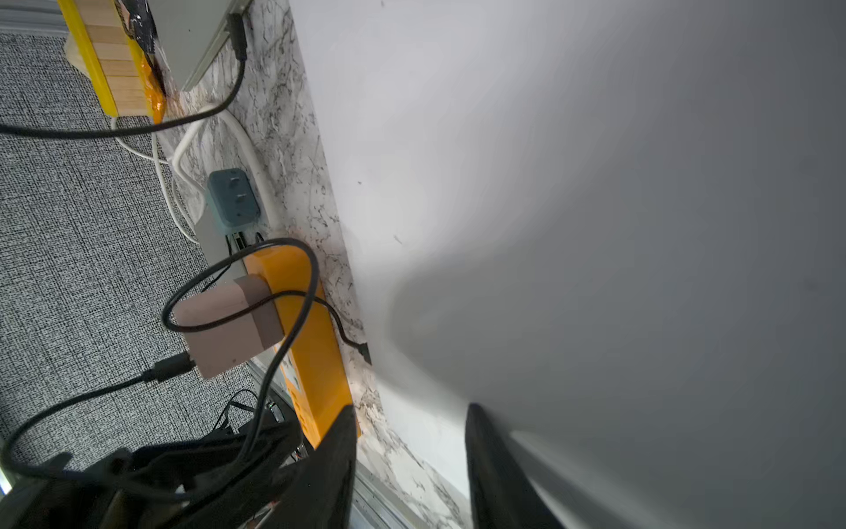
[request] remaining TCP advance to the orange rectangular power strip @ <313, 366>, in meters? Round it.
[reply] 0.09 meters.
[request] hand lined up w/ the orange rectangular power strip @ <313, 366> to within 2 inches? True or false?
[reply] False.
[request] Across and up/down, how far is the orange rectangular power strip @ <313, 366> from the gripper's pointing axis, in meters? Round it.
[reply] Left by 0.07 meters / down by 0.07 meters.
